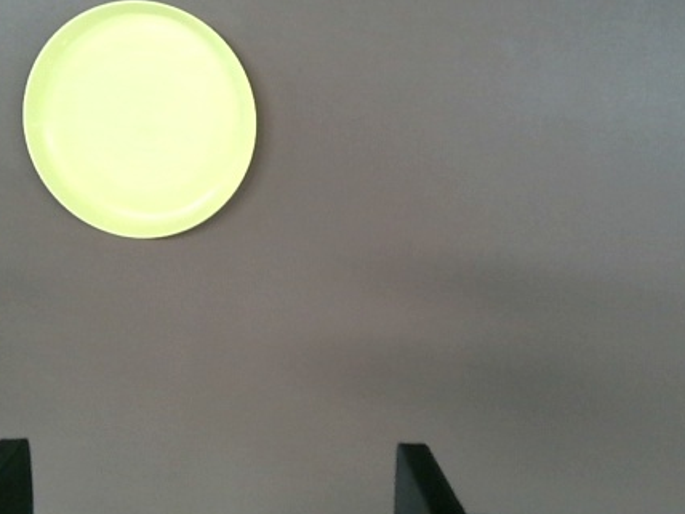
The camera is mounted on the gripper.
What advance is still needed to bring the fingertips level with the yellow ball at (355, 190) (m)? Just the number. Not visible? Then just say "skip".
skip

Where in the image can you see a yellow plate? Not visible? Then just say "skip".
(141, 116)

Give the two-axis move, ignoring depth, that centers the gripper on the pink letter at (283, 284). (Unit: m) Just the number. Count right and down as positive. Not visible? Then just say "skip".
skip

